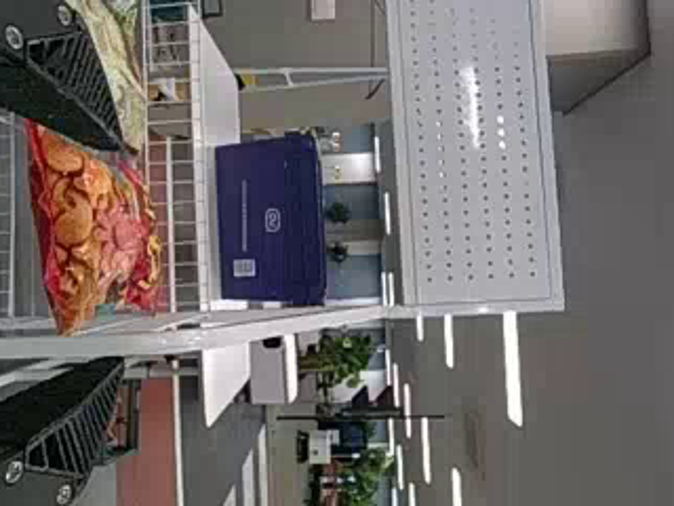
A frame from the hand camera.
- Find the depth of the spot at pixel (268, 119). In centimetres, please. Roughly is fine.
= 299
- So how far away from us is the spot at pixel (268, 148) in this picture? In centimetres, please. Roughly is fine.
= 143
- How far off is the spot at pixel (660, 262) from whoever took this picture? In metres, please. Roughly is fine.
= 2.28
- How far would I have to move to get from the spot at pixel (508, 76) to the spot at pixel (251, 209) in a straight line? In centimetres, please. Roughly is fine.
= 97
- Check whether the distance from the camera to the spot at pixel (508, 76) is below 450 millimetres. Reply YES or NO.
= NO.
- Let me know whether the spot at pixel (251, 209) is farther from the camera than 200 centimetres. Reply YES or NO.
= NO.
